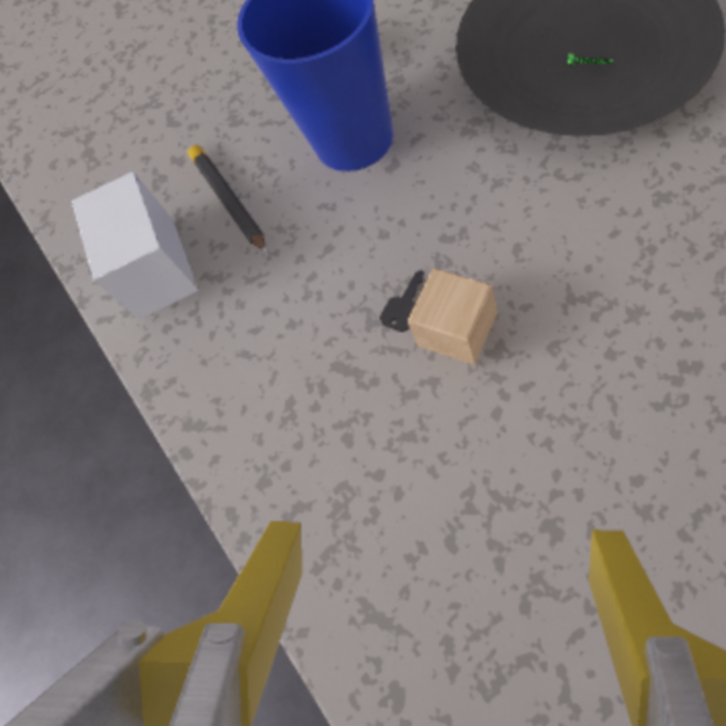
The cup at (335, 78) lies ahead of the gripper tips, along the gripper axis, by 29.0 centimeters.
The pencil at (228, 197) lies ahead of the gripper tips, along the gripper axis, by 35.4 centimeters.
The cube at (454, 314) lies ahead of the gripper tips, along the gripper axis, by 24.7 centimeters.
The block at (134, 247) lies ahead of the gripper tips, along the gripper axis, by 28.3 centimeters.
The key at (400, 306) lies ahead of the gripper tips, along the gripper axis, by 29.1 centimeters.
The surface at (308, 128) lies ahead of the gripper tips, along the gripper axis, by 33.0 centimeters.
